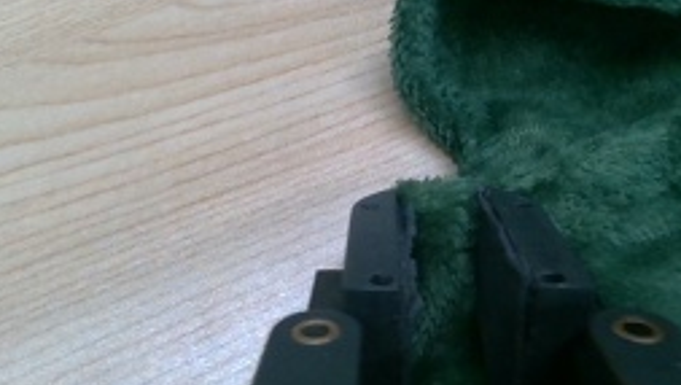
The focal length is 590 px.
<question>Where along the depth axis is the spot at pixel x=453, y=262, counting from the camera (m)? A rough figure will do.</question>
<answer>0.09</answer>
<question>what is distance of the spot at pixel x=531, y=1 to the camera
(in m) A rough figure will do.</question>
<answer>0.11</answer>
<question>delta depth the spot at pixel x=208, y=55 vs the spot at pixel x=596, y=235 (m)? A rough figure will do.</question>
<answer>0.04</answer>
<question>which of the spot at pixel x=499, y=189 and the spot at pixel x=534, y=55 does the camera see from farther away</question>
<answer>spot at pixel x=534, y=55</answer>
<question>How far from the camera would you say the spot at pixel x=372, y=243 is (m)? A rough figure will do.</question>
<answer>0.08</answer>
